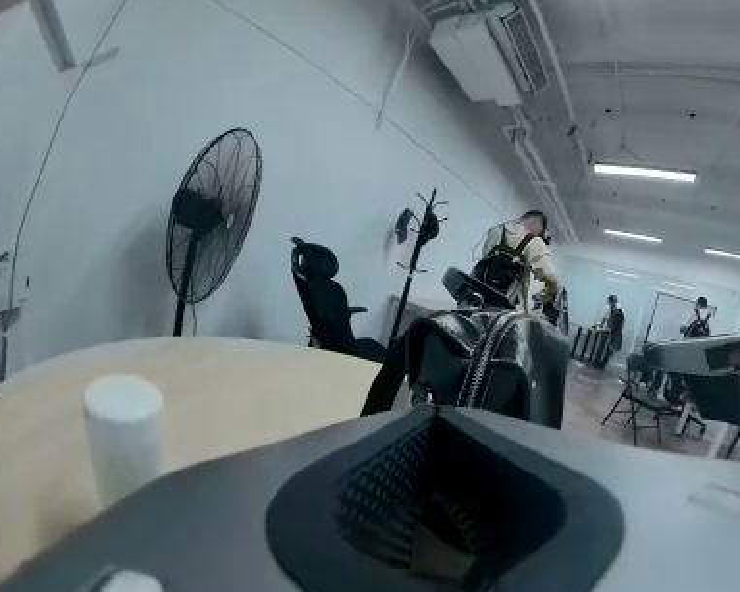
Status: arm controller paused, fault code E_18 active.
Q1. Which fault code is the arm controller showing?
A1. The arm controller is showing fault code E_18.

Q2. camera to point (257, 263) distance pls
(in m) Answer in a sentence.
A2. The camera is 1.77 m from point (257, 263).

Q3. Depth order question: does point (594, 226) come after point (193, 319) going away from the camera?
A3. Yes

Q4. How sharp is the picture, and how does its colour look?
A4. Rather soft, with a cool, muted tint.

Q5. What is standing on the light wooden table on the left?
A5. A white cylindrical object is standing on the table.

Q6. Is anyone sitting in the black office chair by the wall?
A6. No, the office chair is empty.

